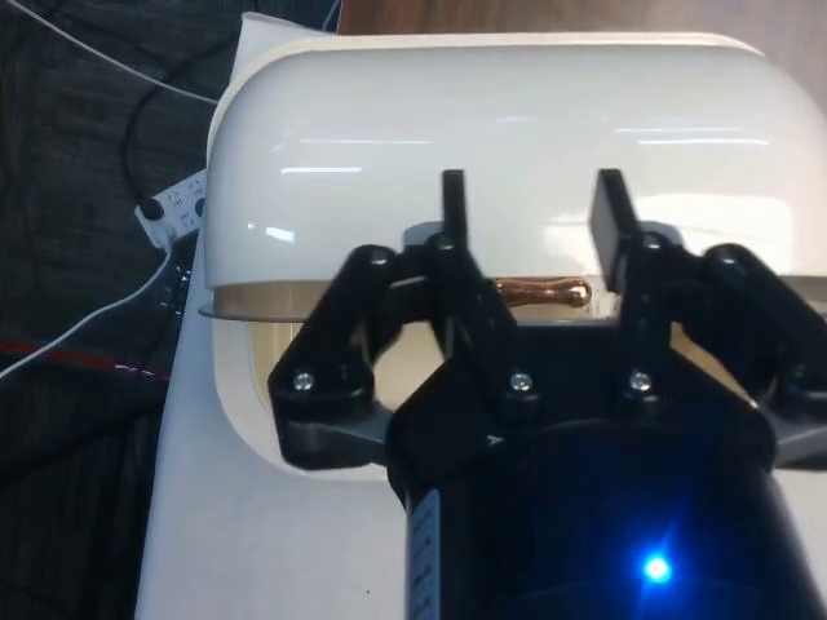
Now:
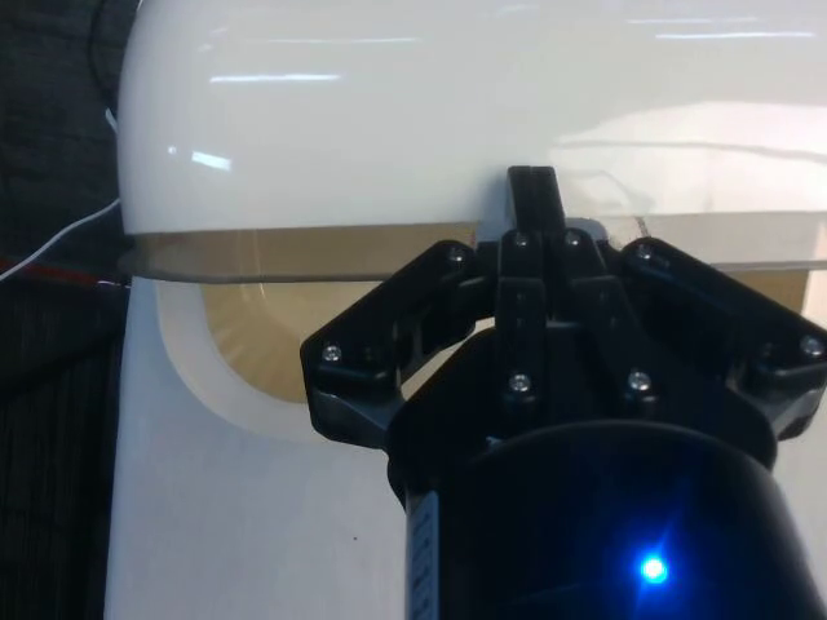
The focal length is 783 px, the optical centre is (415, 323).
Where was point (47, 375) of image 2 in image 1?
[72, 446]
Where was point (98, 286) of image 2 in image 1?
[115, 370]
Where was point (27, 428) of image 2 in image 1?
[36, 508]
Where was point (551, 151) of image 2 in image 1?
[551, 224]
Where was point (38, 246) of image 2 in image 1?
[61, 331]
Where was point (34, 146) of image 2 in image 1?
[65, 238]
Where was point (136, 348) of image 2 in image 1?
[175, 408]
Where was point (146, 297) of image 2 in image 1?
[188, 362]
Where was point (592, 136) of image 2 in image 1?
[583, 213]
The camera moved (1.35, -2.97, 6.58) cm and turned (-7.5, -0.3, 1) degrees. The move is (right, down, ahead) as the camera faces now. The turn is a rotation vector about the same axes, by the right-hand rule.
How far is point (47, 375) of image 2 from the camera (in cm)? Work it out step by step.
In image 1: (72, 446)
Lens distortion: small
With the camera's turn undone = (72, 446) rotated by (7.5, 0.3, -1) degrees = (82, 348)
Disparity in x = 82 - 47 = 35 px
Pixels from centre = 82 - 415 = -333 px
Depth = (focal length * move right - pixels from centre * move ahead) / disparity = (783 * 1.35 - (-333) * 6.58) / 35 = (1057.05 - (-2191.14)) / 35 = 3248.19 / 35 = 92.8 cm
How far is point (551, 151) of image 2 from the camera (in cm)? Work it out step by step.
In image 1: (551, 224)
Lens distortion: small
With the camera's turn undone = (551, 224) rotated by (7.5, 0.3, -1) degrees = (556, 115)
Disparity in y = 115 - 151 = -36 px
Pixels from centre = 115 - 323 = -208 px
Depth = (focal length * move down - pixels from centre * move ahead) / disparity = (783 * (-2.97) - (-208) * 6.58) / (-36) = (-2325.51 - (-1368.64)) / (-36) = -956.87 / (-36) = 26.6 cm
